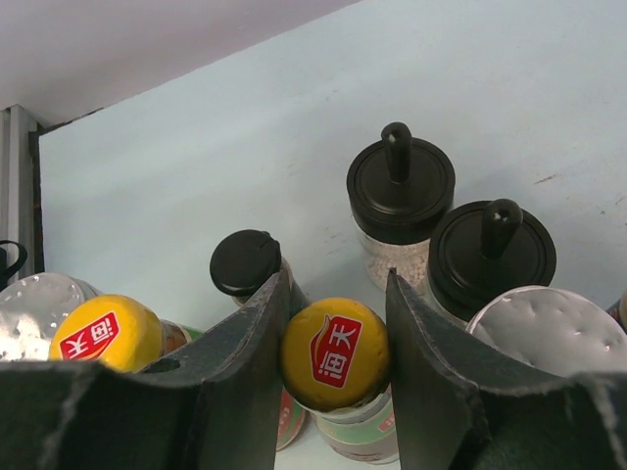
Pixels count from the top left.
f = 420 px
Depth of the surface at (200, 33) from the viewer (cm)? About 54.4 cm
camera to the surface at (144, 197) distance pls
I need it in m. About 0.422 m
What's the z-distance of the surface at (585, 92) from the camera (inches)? About 14.5 in
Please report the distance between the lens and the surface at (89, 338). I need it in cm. About 13.7 cm
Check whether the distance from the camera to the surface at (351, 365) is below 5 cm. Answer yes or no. No
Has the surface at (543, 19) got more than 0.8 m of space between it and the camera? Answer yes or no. No
